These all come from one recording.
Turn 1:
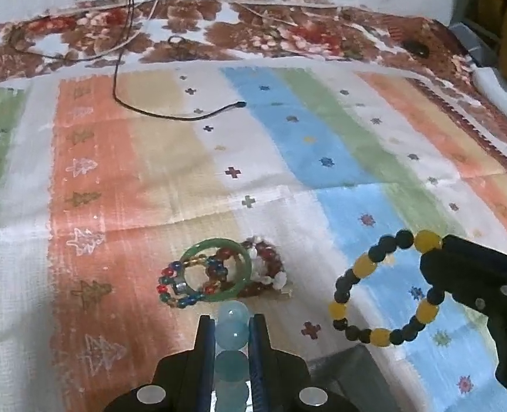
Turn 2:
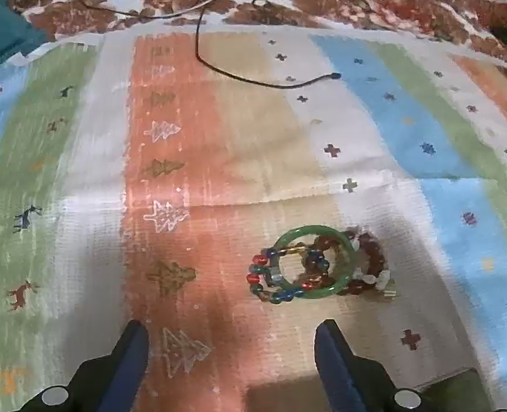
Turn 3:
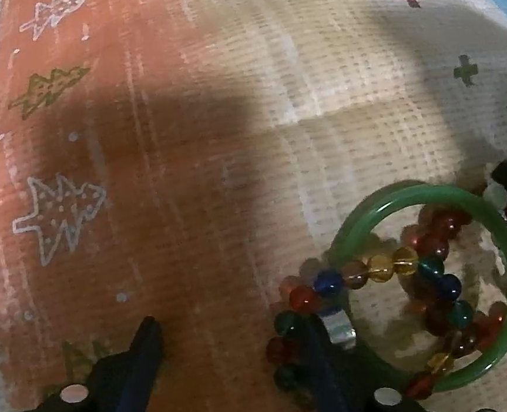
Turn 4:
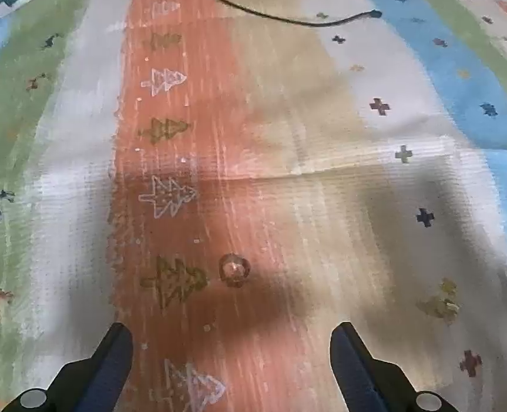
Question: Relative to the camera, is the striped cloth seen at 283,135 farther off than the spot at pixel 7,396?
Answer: yep

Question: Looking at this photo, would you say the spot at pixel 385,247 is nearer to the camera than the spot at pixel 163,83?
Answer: yep

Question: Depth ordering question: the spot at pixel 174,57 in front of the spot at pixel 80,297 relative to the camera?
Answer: nope

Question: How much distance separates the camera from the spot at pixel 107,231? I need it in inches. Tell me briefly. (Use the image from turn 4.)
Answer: About 9.1 inches from the camera.

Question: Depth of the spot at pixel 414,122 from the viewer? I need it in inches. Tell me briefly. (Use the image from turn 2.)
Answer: Maybe 18.4 inches.

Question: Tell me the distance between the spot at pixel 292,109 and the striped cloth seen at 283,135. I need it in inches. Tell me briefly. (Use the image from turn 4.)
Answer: Roughly 1.2 inches in a straight line.

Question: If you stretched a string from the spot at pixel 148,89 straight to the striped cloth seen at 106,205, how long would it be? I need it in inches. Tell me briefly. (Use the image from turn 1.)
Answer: Straight line: 11.2 inches.

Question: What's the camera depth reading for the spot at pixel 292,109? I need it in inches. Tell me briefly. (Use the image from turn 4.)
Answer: Depth: 11.8 inches.

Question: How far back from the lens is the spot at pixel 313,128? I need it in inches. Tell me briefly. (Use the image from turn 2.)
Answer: Approximately 17.0 inches.

